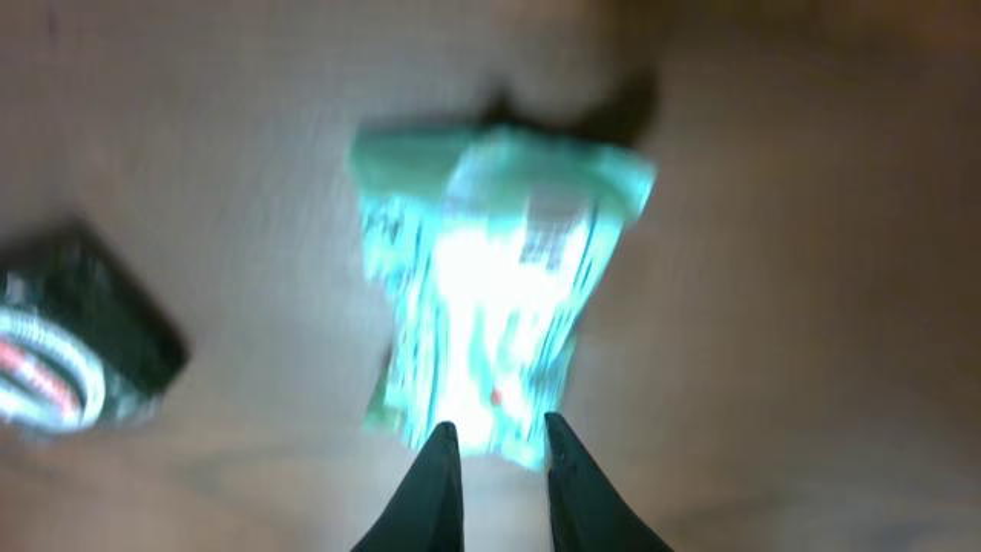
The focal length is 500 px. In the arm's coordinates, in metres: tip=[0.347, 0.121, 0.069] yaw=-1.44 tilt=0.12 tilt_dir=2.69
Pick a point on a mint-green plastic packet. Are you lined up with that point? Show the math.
Mint-green plastic packet: pixel (498, 207)
Where the gripper would land: (503, 257)
Offset right in the picture ~ 0.000 m
Offset up in the picture ~ 0.032 m
Picture right, in the arm's axes = (cos(yaw), sin(yaw)) = (cos(-1.44), sin(-1.44)) = (0.130, -0.991)
Picture up, in the arm's axes = (-sin(yaw), cos(yaw)) = (0.991, 0.130)
Move = offset right * picture right + offset up * picture up = 0.000 * (0.130, -0.991) + 0.032 * (0.991, 0.130) = (0.032, 0.004) m
Target = tip + move = (0.347, 0.121) + (0.032, 0.004) = (0.379, 0.125) m
Distance to move = sqrt(0.032**2 + 0.004**2) = 0.032 m
Lined up (within 0.02 m)? 0.032 >= 0.02, so no
